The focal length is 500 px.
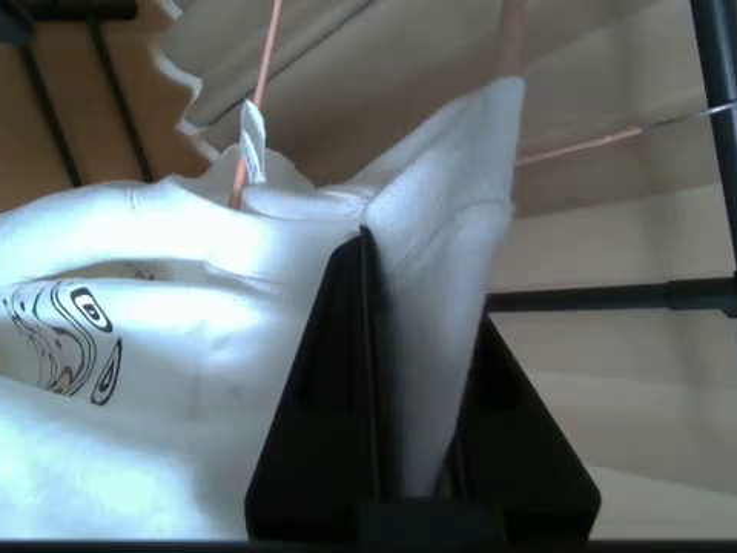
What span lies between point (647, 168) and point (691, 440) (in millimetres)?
382

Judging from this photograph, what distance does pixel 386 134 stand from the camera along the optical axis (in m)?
0.938

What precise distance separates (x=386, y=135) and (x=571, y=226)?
38.3cm

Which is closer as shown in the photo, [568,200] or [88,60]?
[568,200]

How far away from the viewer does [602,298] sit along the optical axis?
0.428 meters

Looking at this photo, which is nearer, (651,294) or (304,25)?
(651,294)

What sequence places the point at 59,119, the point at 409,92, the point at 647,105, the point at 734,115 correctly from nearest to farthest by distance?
1. the point at 734,115
2. the point at 647,105
3. the point at 409,92
4. the point at 59,119

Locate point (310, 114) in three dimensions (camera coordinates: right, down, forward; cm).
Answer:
(-12.7, -35.1, 107.0)

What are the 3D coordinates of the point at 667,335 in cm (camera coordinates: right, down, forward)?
(40.5, 8.1, 68.5)

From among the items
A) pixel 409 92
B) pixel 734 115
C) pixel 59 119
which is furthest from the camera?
pixel 59 119

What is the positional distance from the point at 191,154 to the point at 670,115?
125.3cm

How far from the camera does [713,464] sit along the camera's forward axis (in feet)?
2.250

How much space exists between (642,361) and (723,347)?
106mm

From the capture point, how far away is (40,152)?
3.572ft

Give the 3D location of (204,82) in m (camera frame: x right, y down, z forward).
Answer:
(-0.447, -0.528, 1.329)

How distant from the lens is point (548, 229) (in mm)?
770

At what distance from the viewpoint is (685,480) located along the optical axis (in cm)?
72.0

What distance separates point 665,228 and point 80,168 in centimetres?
132.2

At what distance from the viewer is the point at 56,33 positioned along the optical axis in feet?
4.051

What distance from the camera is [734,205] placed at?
358 mm

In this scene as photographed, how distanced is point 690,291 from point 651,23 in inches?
15.63

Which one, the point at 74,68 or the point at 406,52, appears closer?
the point at 406,52

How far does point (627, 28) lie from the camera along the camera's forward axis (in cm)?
62.1
